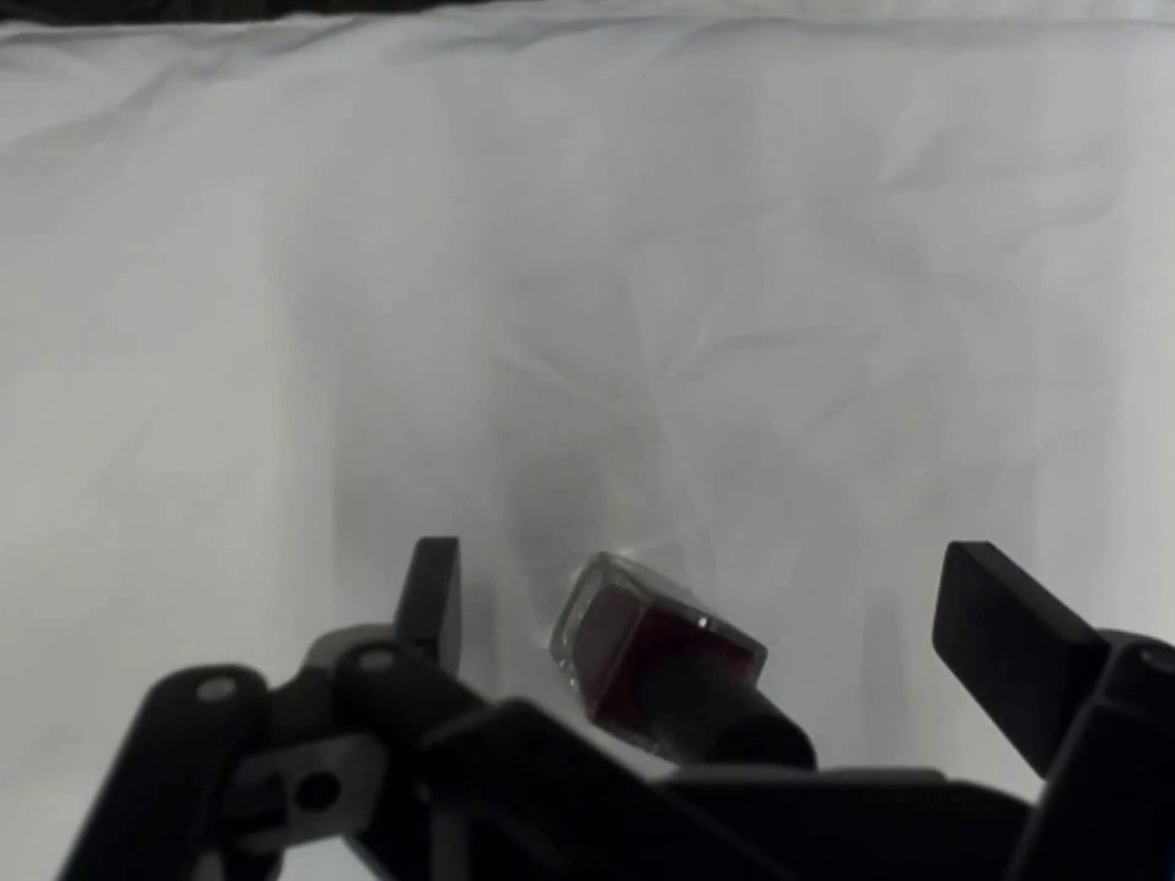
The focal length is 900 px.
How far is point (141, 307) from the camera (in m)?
0.19
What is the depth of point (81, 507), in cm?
18.9
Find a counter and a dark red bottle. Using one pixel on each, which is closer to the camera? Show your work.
Counter: at (111, 305), depth ≈ 18.6 cm
Dark red bottle: at (670, 660), depth ≈ 16.5 cm
Depths: 16.5 < 18.6
Closer: dark red bottle
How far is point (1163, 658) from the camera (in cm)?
11.5
